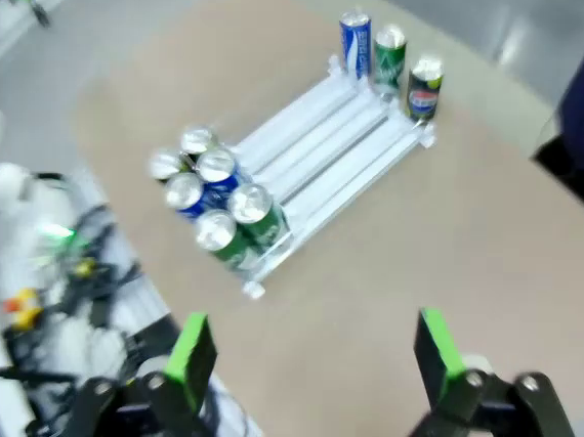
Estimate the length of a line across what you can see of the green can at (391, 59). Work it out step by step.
True size ≈ 4.7 cm
Edges: (374, 59), (404, 59)
Size in the image = 404 − 374 = 30 px
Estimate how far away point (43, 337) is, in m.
0.671
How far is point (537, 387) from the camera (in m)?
0.080
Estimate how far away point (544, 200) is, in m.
0.527
